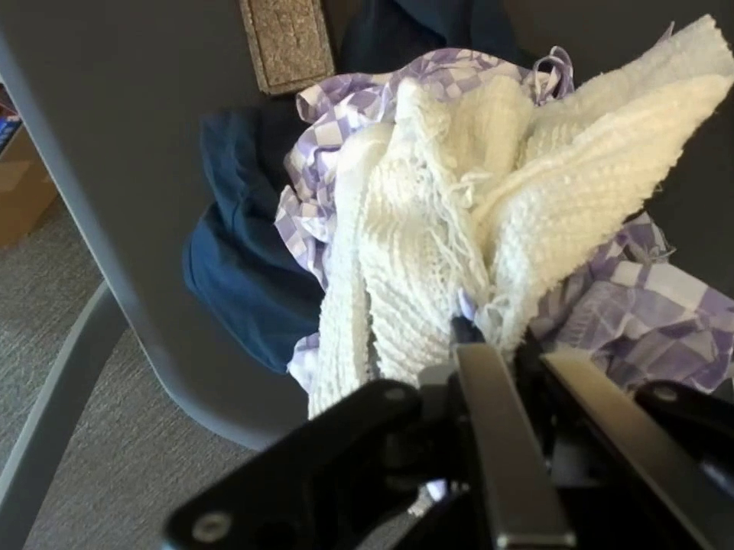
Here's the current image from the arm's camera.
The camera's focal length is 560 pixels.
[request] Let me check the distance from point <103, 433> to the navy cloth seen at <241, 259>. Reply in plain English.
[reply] In the real scene, point <103, 433> and the navy cloth seen at <241, 259> are separated by 46.3 inches, point to point.
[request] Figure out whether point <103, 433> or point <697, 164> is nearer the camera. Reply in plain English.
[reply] Looking at point <697, 164> and point <103, 433>, what sits nearer the lens is point <697, 164>.
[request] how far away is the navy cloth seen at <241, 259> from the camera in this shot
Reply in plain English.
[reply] From the viewpoint of this photo, the navy cloth seen at <241, 259> is 15.1 inches away.
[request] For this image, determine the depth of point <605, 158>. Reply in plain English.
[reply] The range from the camera to point <605, 158> is 5.7 inches.
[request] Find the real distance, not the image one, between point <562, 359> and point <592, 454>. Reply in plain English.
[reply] From point <562, 359> to point <592, 454> it is 1.2 inches.
